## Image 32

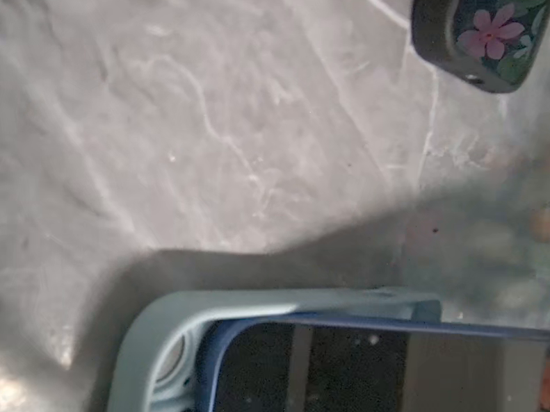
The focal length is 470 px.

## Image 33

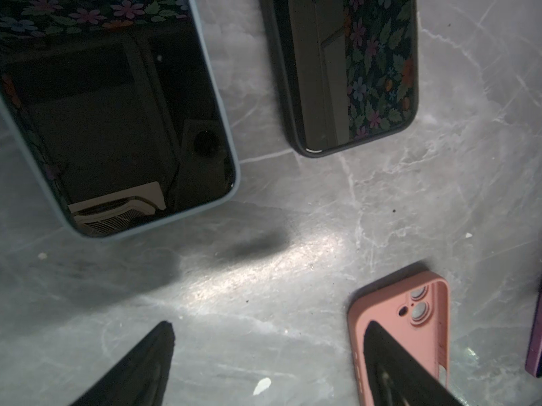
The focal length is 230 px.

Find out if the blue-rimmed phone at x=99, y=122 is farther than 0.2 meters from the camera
no
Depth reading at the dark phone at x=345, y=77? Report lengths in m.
0.111 meters
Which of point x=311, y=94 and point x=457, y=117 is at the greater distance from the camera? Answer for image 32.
point x=457, y=117
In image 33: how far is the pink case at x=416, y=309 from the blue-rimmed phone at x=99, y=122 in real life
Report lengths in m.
0.217 meters
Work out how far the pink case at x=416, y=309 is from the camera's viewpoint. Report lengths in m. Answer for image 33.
0.167 meters
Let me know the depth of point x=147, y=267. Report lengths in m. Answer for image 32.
0.091 meters
